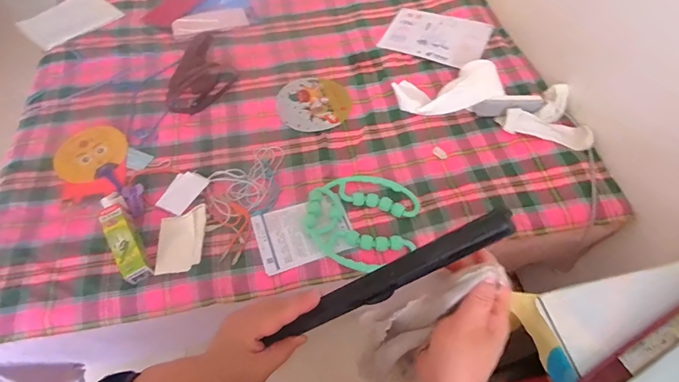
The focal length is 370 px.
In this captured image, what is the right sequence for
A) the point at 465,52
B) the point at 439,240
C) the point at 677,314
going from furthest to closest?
the point at 465,52 → the point at 677,314 → the point at 439,240

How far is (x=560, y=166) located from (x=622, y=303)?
44.4 cm

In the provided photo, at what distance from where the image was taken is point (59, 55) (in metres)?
1.135

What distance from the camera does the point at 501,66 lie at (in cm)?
112.4

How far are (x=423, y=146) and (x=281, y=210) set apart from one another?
416 millimetres

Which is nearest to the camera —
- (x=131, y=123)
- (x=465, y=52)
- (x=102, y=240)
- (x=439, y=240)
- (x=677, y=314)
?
(x=439, y=240)

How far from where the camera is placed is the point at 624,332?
1.845ft

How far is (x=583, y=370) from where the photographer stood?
517mm

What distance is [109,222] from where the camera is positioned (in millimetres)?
807

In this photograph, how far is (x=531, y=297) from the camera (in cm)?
57.8

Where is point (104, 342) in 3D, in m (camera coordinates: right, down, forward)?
(-0.479, 0.308, 0.757)

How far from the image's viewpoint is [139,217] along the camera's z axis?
0.861 m

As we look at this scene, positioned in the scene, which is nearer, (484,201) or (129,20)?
(484,201)

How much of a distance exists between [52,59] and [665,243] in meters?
1.784

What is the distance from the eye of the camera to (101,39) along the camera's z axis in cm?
121.0

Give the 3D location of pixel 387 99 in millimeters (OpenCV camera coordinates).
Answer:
(139, -266, 1085)

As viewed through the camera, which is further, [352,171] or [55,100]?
[55,100]

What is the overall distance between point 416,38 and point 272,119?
547mm

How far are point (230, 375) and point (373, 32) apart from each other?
3.750ft

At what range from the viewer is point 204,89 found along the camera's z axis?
1.088 m

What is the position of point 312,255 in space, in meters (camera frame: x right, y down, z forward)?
(-0.060, 0.141, 0.813)

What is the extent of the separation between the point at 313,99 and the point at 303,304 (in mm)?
807
